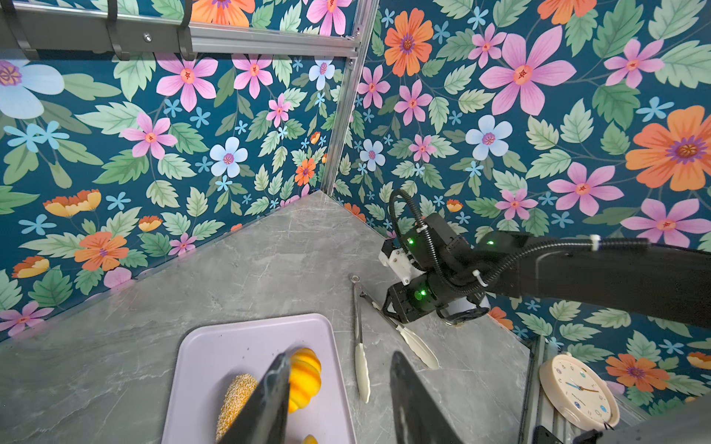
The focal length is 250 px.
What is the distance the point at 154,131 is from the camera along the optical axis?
15.97 inches

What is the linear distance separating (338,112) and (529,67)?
1.465 ft

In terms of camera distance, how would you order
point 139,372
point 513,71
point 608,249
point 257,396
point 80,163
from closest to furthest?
point 257,396
point 608,249
point 80,163
point 139,372
point 513,71

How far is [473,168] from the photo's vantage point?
1.882 feet

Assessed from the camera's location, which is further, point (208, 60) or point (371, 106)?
point (371, 106)

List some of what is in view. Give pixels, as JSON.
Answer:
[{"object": "croissant", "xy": [306, 378]}]

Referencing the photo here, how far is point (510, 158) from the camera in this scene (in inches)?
20.36

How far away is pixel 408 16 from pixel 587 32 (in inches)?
12.37

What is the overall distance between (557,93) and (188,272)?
768 millimetres

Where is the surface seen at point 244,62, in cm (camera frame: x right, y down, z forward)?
(-17.6, -27.7, 45.3)

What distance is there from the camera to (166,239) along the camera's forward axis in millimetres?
525

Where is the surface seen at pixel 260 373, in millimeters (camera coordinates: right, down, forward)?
(-138, 239, 426)

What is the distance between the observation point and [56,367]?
0.372m

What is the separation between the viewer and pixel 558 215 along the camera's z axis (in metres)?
0.508

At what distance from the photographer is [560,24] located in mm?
393

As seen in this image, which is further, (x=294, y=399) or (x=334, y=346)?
(x=334, y=346)

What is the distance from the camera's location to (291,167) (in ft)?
2.320

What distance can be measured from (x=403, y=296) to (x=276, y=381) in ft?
1.289
